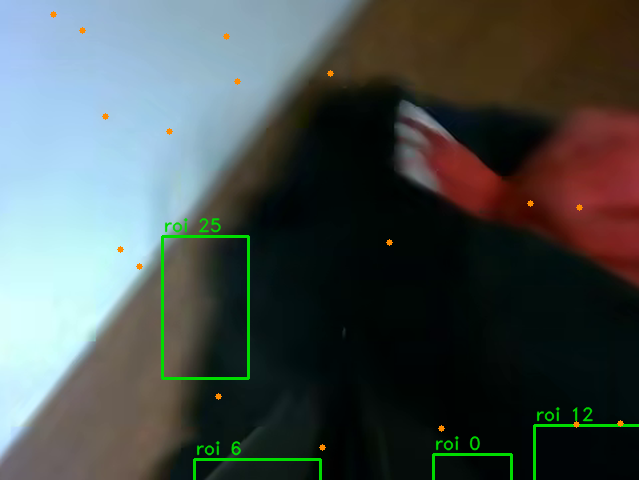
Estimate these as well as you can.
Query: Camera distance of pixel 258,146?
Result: Approximately 333 millimeters.
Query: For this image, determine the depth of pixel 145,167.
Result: It's about 328 millimeters away.
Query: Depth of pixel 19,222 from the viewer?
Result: Looks like 312 millimeters.
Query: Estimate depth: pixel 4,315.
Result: That's 366 millimeters.
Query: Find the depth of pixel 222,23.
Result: It's about 278 millimeters away.
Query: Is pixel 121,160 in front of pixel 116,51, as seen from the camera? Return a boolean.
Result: False
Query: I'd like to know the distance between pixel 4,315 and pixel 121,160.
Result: 173 millimeters
